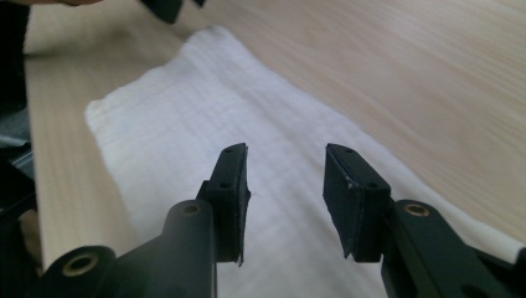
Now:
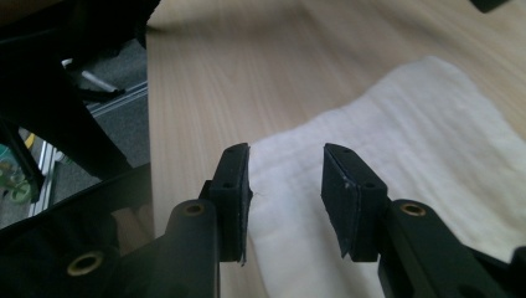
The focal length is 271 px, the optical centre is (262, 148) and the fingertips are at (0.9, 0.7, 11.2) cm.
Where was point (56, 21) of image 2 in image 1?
out of view
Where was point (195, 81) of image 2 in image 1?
[69, 84]
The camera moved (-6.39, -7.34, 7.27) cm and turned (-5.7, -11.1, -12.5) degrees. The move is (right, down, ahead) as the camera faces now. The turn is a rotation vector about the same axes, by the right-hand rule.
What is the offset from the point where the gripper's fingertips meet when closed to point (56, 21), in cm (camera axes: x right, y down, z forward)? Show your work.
Same point in image 1: out of view, so can't triangulate
Depth ≈ 22.9 cm
Right of the camera ≈ -17.6 cm
Down from the camera ≈ -10.9 cm
From the fingertips = (right, down, depth) − fingertips = (-17.6, -10.9, 22.9) − (0.9, 0.7, 11.2) = (-18.5, -11.6, 11.7) cm
Would closing now pinch that exact spot? no
